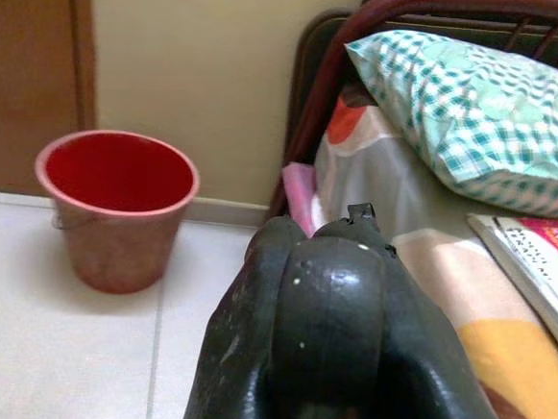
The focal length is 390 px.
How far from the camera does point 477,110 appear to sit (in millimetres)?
493

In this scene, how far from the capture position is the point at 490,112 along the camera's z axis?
49.1 cm

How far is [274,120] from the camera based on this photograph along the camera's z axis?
3.212 feet

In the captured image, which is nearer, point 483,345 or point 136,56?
point 483,345

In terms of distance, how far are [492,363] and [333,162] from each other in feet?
1.485

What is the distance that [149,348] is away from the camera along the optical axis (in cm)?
85.6

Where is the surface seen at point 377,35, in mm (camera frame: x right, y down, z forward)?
(178, -311, 699)

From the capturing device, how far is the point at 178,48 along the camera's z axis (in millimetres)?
847

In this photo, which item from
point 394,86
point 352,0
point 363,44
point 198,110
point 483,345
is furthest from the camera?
point 198,110

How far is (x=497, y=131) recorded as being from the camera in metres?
0.470

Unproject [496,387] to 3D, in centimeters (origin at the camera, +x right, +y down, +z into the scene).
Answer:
(20.5, 16.8, 36.7)

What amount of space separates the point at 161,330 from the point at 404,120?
677mm

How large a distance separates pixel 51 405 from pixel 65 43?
707mm

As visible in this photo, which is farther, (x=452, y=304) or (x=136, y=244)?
(x=136, y=244)

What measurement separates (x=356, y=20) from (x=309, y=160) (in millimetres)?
306

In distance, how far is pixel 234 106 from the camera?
0.943m

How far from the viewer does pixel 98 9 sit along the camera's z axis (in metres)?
0.788

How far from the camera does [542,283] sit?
0.427 meters

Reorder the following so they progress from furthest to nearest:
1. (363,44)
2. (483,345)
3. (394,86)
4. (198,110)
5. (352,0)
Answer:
1. (198,110)
2. (352,0)
3. (363,44)
4. (394,86)
5. (483,345)

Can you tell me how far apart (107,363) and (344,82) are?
74.7 cm

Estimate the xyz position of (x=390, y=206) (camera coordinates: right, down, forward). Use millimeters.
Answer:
(161, -5, 561)

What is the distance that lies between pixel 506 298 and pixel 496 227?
105mm

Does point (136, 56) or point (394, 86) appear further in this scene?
point (136, 56)
